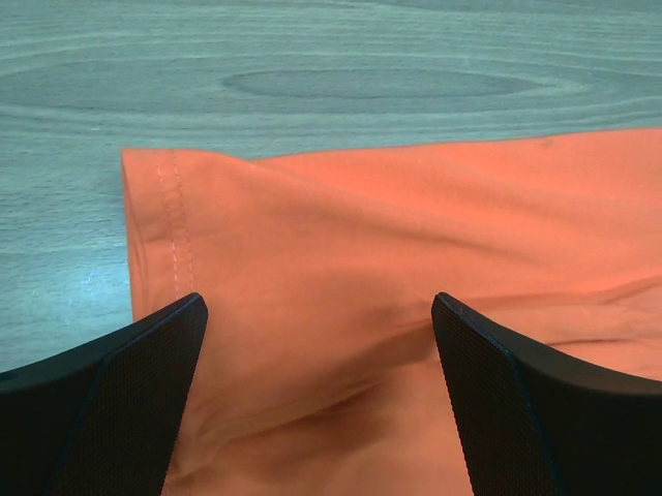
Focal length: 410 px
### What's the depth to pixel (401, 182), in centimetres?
About 17.9 cm.

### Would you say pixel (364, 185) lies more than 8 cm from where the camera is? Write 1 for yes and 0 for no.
1

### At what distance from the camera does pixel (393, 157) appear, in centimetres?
About 18.1 cm.

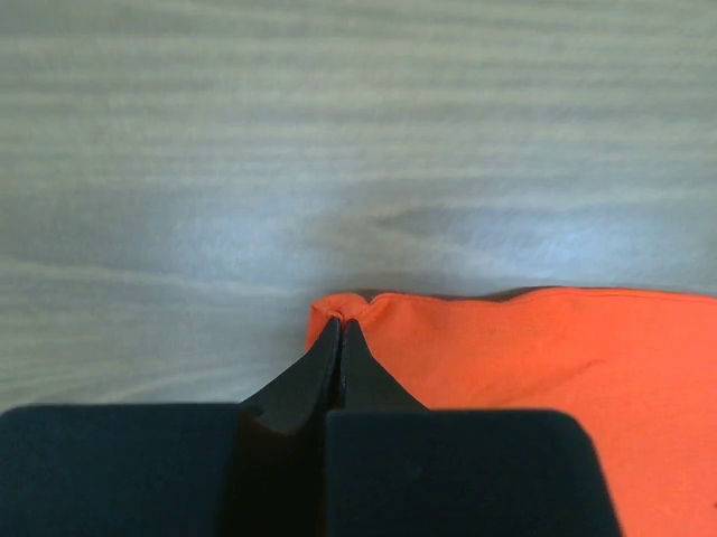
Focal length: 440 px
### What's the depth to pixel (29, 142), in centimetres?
About 16.4 cm.

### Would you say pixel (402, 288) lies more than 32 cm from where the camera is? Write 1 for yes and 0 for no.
0

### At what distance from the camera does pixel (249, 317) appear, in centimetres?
About 16.9 cm.

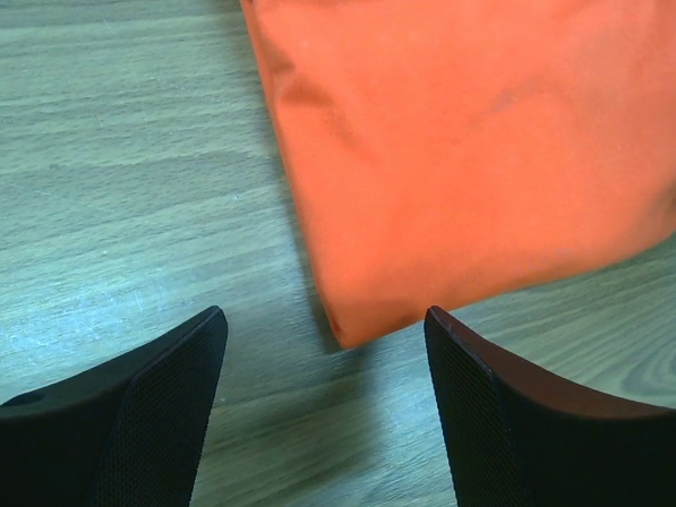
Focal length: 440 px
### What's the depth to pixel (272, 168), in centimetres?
About 17.2 cm.

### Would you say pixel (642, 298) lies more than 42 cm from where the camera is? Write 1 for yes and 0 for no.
0

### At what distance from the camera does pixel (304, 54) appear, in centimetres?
About 15.6 cm.

